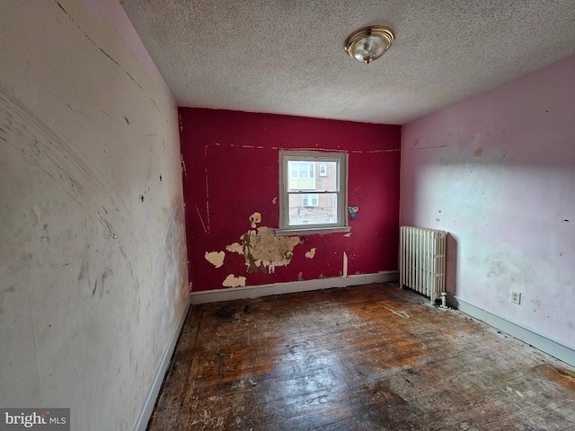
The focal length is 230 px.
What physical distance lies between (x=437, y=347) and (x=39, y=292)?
8.46ft

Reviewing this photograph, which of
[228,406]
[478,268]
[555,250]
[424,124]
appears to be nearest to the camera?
[228,406]

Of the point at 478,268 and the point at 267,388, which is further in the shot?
the point at 478,268

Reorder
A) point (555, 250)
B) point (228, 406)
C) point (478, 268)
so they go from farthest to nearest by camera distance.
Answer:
point (478, 268) > point (555, 250) > point (228, 406)

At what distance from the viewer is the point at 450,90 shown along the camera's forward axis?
7.45ft

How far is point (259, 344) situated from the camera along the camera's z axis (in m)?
2.10

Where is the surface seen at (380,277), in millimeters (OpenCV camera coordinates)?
(1393, 922, 3492)

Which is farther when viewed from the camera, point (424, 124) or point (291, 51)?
point (424, 124)

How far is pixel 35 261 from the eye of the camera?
2.18 feet

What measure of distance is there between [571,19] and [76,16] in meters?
2.52

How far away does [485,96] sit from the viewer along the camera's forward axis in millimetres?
2291

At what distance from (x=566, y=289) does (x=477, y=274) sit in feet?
2.21

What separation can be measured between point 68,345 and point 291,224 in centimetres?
252

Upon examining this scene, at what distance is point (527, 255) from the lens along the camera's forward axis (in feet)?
6.64

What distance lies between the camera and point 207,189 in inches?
111

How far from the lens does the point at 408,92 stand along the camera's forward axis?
2305 mm

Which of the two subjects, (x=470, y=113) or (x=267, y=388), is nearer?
(x=267, y=388)

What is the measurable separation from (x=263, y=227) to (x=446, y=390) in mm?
2259

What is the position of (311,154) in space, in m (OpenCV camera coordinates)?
(0.32, -0.80, 3.08)

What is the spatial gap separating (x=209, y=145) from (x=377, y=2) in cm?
211

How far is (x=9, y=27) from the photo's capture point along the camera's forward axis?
23.7 inches

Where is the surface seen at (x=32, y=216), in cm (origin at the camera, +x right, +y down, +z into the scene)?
(-72, 0, 66)

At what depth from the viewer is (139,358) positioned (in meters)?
1.34
